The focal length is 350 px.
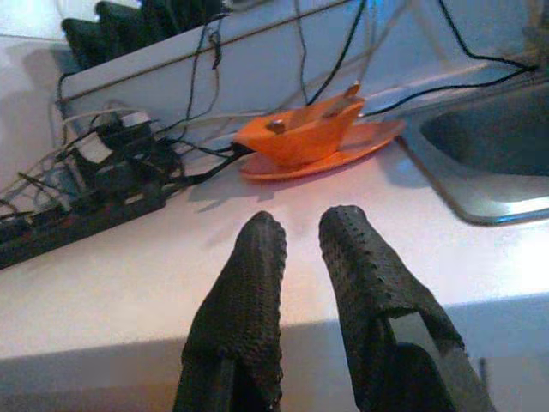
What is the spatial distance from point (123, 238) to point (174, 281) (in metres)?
0.173

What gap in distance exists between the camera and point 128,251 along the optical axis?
37.3cm

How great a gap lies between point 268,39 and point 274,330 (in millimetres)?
620

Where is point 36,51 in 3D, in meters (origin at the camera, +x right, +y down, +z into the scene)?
(-0.498, -0.317, 0.704)

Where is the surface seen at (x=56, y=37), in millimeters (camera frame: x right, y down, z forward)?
(-494, -373, 760)

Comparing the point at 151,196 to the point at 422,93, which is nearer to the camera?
the point at 151,196

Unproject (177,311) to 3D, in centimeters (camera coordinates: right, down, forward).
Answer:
(-7.0, 7.3, 23.9)

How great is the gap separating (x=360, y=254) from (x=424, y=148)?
0.359m

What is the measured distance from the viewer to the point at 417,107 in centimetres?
57.1

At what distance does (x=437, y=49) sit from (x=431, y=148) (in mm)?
298

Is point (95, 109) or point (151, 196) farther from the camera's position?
point (95, 109)

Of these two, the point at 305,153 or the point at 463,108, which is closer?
the point at 305,153

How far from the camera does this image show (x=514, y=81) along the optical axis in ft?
1.809

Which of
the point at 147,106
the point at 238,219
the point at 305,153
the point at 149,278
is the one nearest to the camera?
the point at 149,278

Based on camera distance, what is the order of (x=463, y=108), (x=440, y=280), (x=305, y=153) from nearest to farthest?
(x=440, y=280) → (x=305, y=153) → (x=463, y=108)

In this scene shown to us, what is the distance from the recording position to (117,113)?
2.326 ft

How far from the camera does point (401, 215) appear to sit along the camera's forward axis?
26.5 cm

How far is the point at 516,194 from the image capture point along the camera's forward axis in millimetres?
241

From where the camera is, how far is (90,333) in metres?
0.248

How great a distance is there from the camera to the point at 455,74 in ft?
1.945

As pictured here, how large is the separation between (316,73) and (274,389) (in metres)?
0.612

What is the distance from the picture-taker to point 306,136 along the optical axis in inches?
15.92

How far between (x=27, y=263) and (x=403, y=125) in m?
0.516
